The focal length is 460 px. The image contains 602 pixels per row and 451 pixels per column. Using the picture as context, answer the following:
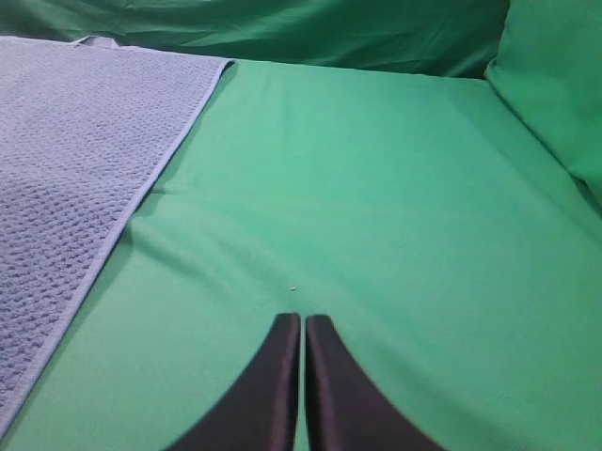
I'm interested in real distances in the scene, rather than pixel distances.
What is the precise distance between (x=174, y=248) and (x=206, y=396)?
0.403 feet

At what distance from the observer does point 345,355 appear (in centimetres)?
9.6

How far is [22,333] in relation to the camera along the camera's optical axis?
0.272m

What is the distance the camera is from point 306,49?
69.7 cm

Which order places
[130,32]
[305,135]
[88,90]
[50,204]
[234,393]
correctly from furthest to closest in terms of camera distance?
[130,32], [88,90], [305,135], [50,204], [234,393]

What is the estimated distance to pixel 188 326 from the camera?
28.6cm

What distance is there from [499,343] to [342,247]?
123mm

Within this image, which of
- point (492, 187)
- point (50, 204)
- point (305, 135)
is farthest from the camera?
point (305, 135)

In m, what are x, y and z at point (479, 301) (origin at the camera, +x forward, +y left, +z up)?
(0.315, -0.121, -0.058)

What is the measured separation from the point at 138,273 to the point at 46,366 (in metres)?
0.080

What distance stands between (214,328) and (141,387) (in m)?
0.053

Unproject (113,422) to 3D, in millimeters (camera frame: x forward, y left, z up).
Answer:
(235, 93, -104)

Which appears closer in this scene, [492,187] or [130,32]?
[492,187]

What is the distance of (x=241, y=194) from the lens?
15.85 inches

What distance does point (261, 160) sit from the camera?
1.481 ft

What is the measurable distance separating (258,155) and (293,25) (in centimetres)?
31.2

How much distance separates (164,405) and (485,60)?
634mm

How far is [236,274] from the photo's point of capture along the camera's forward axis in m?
0.322

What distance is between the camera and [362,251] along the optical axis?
350 millimetres

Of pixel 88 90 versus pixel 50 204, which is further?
pixel 88 90

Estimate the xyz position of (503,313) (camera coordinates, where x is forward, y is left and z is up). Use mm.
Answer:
(308, -134, -65)

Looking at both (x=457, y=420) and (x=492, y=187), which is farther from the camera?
(x=492, y=187)

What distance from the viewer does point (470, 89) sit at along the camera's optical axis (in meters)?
0.626
